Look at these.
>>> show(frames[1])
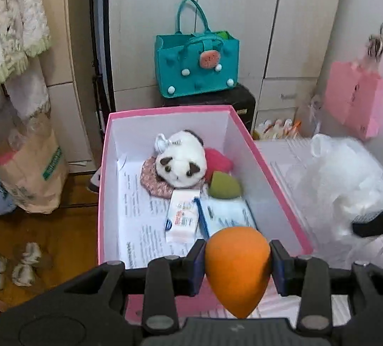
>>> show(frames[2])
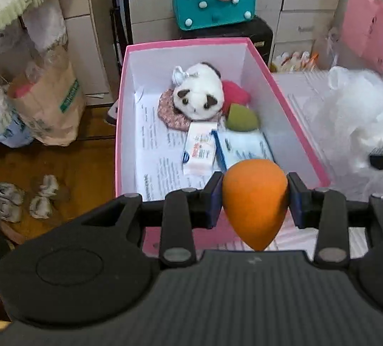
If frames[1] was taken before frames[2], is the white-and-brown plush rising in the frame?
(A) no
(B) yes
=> (B) yes
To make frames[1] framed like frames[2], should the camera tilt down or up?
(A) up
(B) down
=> (B) down
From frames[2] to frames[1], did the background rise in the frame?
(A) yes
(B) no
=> (B) no
